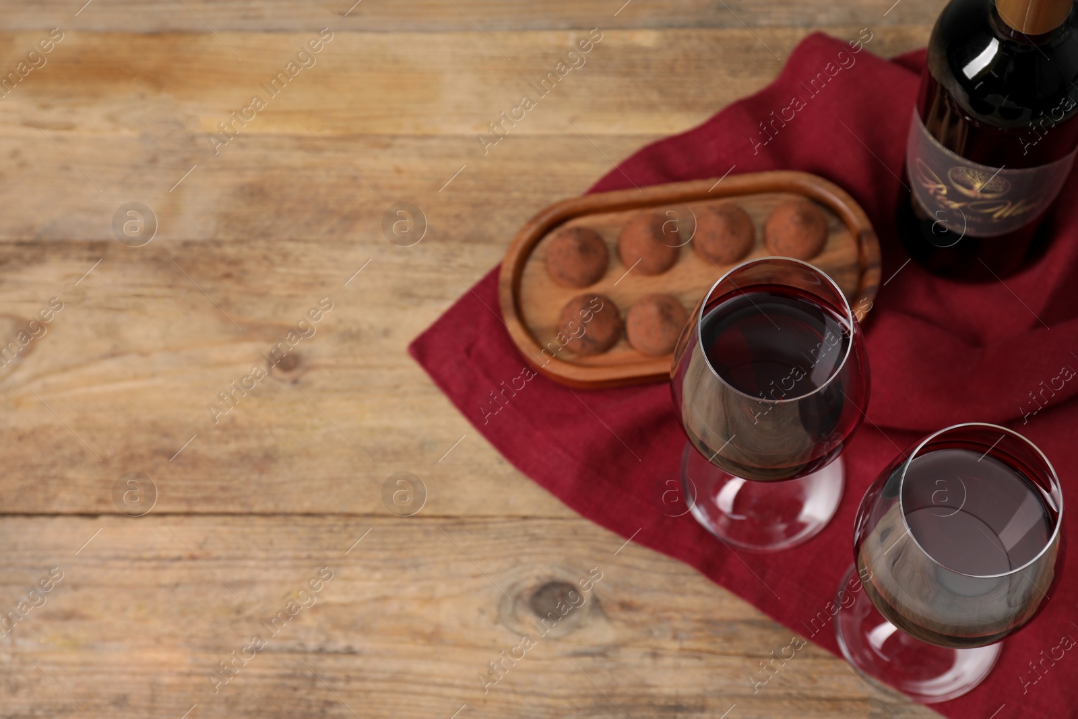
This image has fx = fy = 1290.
1. How much length does the glass base at pixel 903,652 have? I need it in centimetres. Tell me briefly.
Best guess, 6.9 centimetres.
2. Tell me the distance from the viewpoint to the glass base at pixel 903,652. I need it in centimetres. Tell me briefly.
Roughly 57.6 centimetres from the viewpoint.
3. Quick one: depth of the glass rim at pixel 1051,478? I need it in centimetres. Tell me briefly.
Roughly 48.6 centimetres.
4. Give your best guess for how wide the glass rim at pixel 1051,478 is. I need it in centimetres. Tell me briefly.
6.4 centimetres wide.
5. For a 5 centimetres opening, is the chocolate truffle at pixel 591,323 narrow enough? Return a boolean.
true
6. Measure the width of the oval wooden tray from the image. I need it in centimetres. Answer in a sentence.
That'd be about 9.6 centimetres.
7. What would the oval wooden tray measure tip to tip? I need it in centimetres. Tell me briefly.
around 18.7 centimetres
